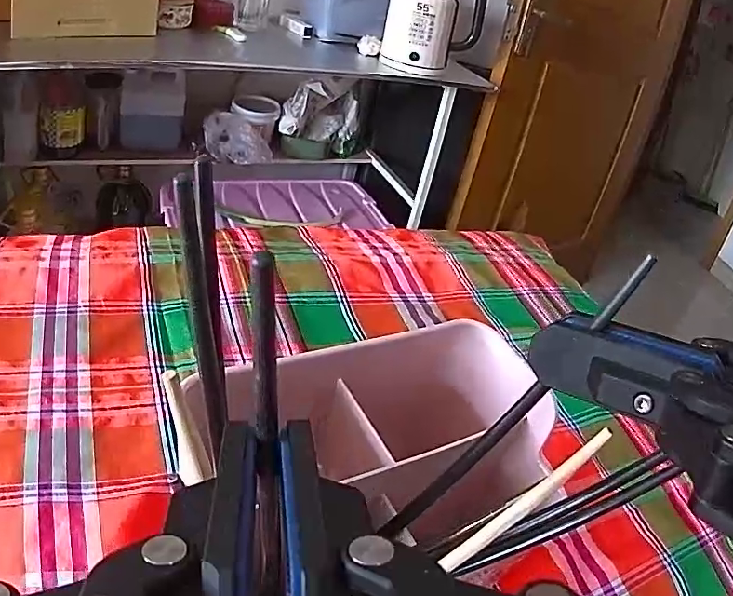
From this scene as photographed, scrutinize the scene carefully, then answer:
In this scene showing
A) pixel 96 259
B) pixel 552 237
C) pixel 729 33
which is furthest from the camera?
pixel 729 33

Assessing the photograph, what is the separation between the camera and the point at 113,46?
3.125 feet

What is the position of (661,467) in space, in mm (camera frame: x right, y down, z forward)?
(94, 52, 156)

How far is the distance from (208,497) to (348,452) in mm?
146

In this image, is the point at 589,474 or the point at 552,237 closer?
the point at 589,474

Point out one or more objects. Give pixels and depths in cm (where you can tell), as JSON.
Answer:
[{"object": "slanting black chopstick", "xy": [474, 458]}, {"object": "purple bin", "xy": [307, 202], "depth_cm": 140.2}, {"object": "kettle", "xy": [428, 16], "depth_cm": 107.8}, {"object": "wooden door", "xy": [605, 11], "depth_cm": 129.9}, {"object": "pink divided utensil holder", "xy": [419, 384], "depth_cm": 26.3}]

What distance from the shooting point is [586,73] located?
1.402 m

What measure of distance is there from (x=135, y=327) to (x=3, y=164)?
105.5cm

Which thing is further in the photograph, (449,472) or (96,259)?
(96,259)

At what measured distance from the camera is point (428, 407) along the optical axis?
10.69 inches

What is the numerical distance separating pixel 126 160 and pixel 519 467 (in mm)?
1290

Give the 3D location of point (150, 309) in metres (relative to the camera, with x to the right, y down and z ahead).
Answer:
(-0.165, 0.009, 0.416)

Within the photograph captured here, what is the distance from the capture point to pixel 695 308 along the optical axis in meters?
2.293

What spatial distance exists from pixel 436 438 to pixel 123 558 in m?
0.223

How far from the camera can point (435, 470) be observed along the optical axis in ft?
0.733

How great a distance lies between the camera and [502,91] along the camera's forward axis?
1.288 m

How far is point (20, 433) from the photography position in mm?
296

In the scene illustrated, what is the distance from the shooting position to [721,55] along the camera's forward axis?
3017 mm
